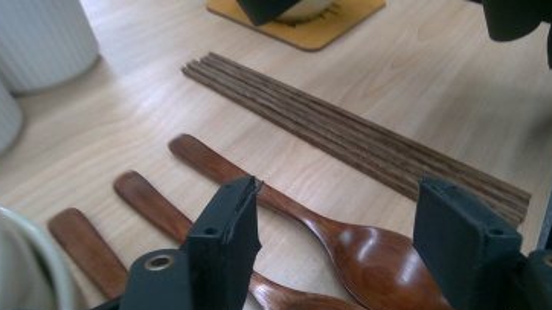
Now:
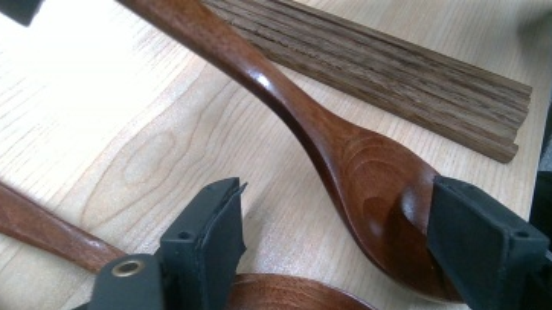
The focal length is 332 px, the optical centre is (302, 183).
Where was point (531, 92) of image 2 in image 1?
[530, 198]
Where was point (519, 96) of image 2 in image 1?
[520, 201]
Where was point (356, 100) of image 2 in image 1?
[394, 192]
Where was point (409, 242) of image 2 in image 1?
[427, 301]
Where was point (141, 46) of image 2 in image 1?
[243, 140]
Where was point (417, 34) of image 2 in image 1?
[444, 144]
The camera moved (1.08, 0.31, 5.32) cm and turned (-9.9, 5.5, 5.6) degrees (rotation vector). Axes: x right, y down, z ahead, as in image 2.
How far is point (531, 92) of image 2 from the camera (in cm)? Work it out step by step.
In image 1: (530, 198)
Lens distortion: small
With the camera's turn undone = (530, 198) rotated by (9.9, -5.5, -5.6) degrees = (486, 121)
Shift in x = 486 - 531 = -45 px
Pixels from centre = 486 - 302 = 184 px
Depth = (focal length * move right - pixels from centre * move ahead) / shift = (332 * 1.08 - 184 * 5.32) / (-45) = (358.56 - 978.88) / (-45) = -620.32 / (-45) = 13.8 cm
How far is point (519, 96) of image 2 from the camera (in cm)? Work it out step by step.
In image 1: (520, 201)
Lens distortion: small
With the camera's turn undone = (520, 201) rotated by (9.9, -5.5, -5.6) degrees = (477, 125)
Shift in x = 477 - 519 = -42 px
Pixels from centre = 477 - 302 = 175 px
Depth = (focal length * move right - pixels from centre * move ahead) / shift = (332 * 1.08 - 175 * 5.32) / (-42) = (358.56 - 931) / (-42) = -572.44 / (-42) = 13.6 cm
